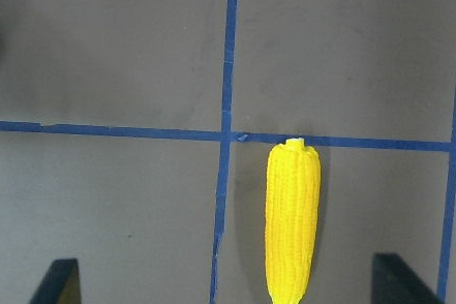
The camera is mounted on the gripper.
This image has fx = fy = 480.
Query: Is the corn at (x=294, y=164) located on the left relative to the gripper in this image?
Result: no
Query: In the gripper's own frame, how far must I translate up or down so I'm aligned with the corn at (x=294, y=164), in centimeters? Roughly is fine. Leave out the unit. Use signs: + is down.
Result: 4
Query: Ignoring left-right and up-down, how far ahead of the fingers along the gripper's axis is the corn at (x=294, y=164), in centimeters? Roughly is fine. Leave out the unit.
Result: 29
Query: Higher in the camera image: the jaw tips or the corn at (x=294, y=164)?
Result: the corn at (x=294, y=164)
